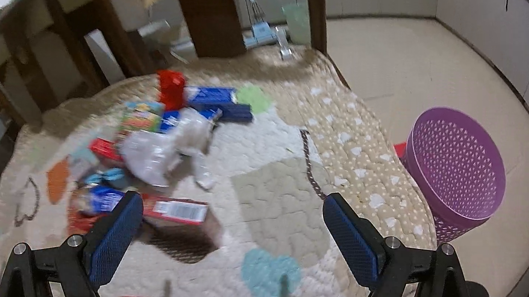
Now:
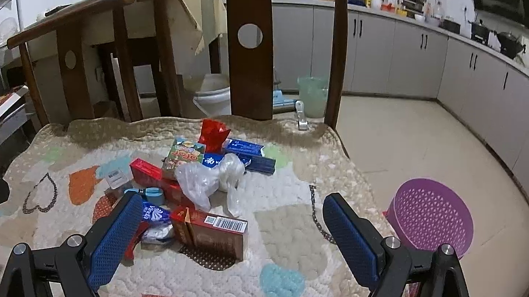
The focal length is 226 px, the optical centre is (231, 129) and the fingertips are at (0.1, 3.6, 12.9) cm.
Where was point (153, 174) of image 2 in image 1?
[109, 154]
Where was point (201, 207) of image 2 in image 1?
[155, 187]
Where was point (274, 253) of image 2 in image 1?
[259, 234]
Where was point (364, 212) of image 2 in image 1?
[375, 162]
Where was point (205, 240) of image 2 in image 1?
[170, 229]
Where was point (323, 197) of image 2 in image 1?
[319, 147]
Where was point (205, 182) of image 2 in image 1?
[157, 153]
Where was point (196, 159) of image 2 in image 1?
[150, 125]
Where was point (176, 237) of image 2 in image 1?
[144, 226]
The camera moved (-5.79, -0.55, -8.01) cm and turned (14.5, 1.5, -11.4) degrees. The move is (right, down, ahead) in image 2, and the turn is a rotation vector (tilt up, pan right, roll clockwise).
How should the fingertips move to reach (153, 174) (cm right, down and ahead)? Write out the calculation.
In image 1: (109, 154)
Lens distortion: too large to triangulate
Depth ≈ 33.5 cm
Right of the camera ≈ -12.4 cm
Down from the camera ≈ 7.2 cm
Offset = (right, down, depth) - fingertips = (-12.4, 7.2, 33.5) - (0.1, 3.6, 12.9) = (-12.5, 3.6, 20.6) cm
Is that point where the fingertips would close? no
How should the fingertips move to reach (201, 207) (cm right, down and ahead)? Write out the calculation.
In image 1: (155, 187)
Lens distortion: small
Corrected for the turn = (155, 187) rotated by (-14.5, -1.5, 11.4) degrees = (124, 235)
Shift in x = 124 - 201 = -77 px
Pixels from centre = 124 - 231 = -107 px
Depth = (focal length * move right - pixels from centre * move ahead) / shift = (226 * (-5.79) - (-107) * (-8.01)) / (-77) = (-1308.54 - 857.07) / (-77) = -2165.61 / (-77) = 28.1 cm
Right of the camera ≈ -4.0 cm
Down from the camera ≈ 10.3 cm
Offset = (right, down, depth) - fingertips = (-4.0, 10.3, 28.1) - (0.1, 3.6, 12.9) = (-4.1, 6.7, 15.2) cm
Is that point where the fingertips would close? no
